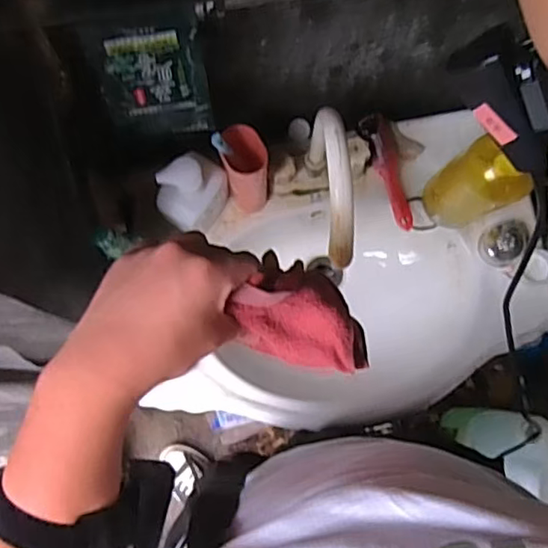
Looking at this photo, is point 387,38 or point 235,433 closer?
point 387,38

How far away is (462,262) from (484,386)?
74.4 centimetres

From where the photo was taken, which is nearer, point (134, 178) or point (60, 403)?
point (60, 403)

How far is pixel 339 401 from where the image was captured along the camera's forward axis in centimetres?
78.8

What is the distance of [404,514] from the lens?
1.080ft

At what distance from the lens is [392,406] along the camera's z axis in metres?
0.789

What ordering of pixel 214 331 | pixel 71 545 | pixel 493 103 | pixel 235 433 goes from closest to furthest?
1. pixel 493 103
2. pixel 71 545
3. pixel 214 331
4. pixel 235 433

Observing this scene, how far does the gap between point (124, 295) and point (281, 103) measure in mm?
444

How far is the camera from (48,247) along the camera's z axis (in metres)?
0.560

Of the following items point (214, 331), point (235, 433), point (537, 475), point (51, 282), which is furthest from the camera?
point (235, 433)

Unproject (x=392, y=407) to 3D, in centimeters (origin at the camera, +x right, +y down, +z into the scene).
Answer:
(16.0, 18.0, 78.9)

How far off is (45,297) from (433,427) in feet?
3.778

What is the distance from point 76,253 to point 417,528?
43.4 cm

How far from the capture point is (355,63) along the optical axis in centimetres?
70.8

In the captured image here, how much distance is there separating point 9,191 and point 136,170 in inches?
11.77

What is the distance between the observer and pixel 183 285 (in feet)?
1.256

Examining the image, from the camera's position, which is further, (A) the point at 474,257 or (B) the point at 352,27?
(A) the point at 474,257

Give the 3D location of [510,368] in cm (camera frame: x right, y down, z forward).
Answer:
(58.4, 23.5, 144.8)

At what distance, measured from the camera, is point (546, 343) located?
1.470m

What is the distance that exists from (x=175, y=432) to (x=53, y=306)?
0.940 m

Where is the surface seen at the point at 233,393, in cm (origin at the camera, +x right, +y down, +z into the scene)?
(-5.3, 15.8, 77.9)

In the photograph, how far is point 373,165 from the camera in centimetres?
81.3

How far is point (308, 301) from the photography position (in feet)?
1.478
